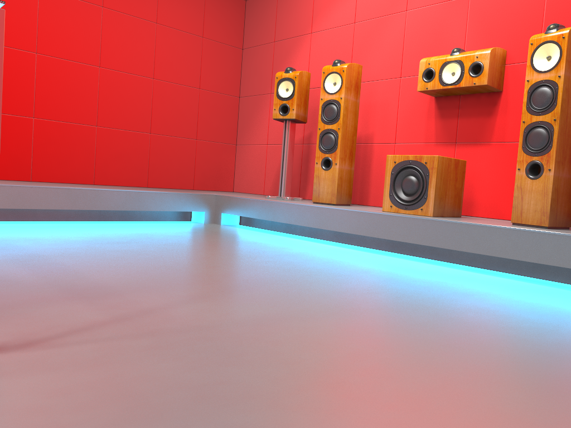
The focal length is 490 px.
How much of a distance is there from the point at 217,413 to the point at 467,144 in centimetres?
301

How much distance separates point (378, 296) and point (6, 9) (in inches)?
140

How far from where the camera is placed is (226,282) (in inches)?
72.4

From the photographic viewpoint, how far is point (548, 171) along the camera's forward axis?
250cm

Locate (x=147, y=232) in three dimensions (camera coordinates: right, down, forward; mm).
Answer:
(-905, 119, 3241)

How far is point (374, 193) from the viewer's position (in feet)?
12.9

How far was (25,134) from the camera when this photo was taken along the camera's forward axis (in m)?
3.85

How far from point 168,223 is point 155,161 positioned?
935mm

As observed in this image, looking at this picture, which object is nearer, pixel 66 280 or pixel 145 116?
pixel 66 280

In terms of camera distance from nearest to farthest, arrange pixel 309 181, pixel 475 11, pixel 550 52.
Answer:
1. pixel 550 52
2. pixel 475 11
3. pixel 309 181

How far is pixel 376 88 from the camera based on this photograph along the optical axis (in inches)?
155

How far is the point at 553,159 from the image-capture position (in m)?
2.48

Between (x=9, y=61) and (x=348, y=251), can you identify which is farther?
(x=9, y=61)

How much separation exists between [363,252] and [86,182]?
2523 millimetres

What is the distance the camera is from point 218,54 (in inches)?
196

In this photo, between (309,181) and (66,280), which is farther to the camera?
(309,181)

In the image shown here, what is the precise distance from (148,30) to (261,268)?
10.4 feet

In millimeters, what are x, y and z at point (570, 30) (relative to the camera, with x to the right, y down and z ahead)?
(1409, -905, 2442)

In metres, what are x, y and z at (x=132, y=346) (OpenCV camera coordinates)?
(-0.34, 0.29, 1.09)

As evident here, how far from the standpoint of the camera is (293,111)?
388 cm

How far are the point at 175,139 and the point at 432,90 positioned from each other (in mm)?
2499

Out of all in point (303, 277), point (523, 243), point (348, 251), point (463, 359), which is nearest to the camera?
point (463, 359)

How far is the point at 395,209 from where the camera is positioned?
10.1ft
